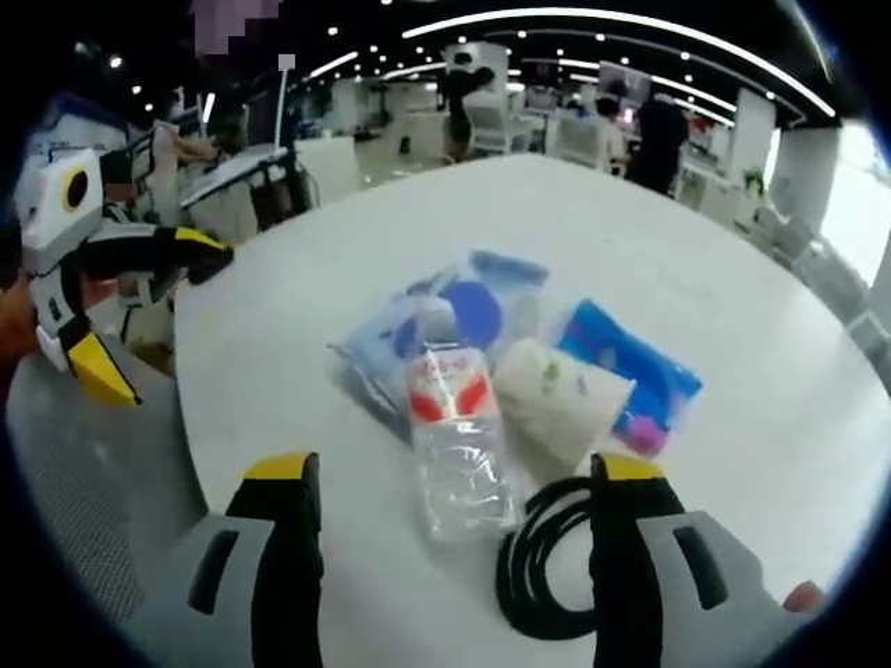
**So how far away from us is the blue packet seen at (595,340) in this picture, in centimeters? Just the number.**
22.5

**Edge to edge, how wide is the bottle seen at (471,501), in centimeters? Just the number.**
4.8

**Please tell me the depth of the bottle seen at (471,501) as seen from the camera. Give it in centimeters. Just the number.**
13.5

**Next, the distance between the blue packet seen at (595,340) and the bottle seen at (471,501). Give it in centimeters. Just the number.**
16.3

